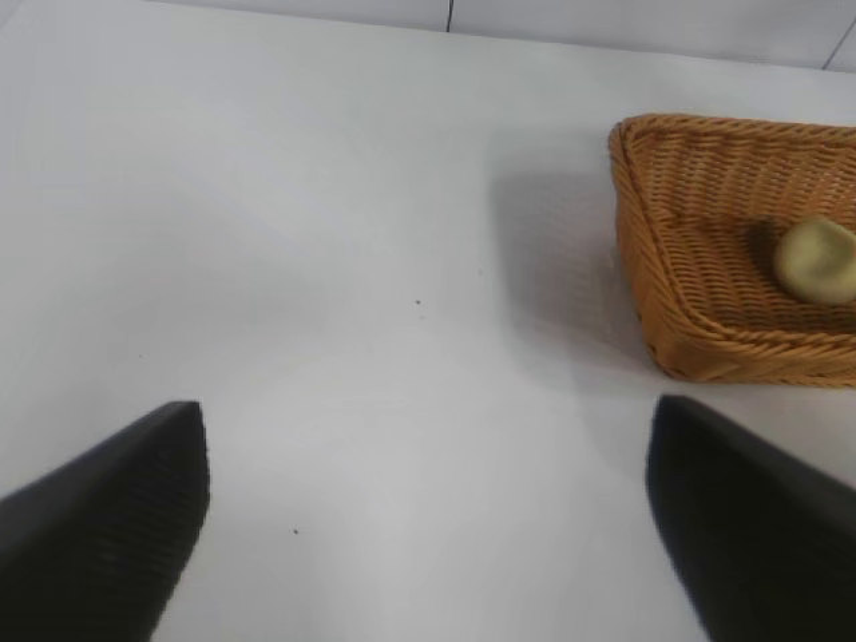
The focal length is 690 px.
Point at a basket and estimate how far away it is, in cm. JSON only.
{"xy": [670, 202], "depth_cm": 51.3}
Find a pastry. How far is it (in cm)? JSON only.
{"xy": [816, 260], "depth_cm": 45.9}
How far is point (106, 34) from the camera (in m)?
0.594
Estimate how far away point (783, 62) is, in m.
0.704
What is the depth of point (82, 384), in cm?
39.4
